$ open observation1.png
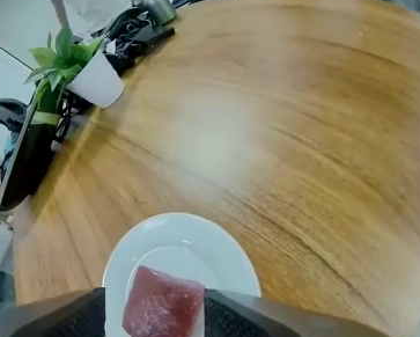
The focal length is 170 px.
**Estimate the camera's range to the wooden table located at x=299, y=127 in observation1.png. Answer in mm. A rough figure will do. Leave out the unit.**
167

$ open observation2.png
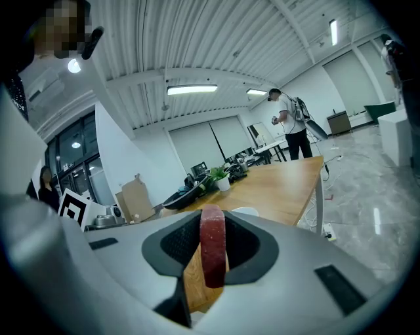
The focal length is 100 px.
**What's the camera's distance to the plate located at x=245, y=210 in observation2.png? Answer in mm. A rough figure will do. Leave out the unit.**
370

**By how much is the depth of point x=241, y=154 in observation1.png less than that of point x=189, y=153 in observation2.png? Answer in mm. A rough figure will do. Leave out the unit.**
3325

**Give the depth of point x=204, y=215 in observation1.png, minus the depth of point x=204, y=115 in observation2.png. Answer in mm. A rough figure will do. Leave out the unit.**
-3579

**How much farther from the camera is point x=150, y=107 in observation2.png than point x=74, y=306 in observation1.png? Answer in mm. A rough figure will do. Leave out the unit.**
2150

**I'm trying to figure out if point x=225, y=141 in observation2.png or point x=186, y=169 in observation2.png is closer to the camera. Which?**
point x=186, y=169 in observation2.png

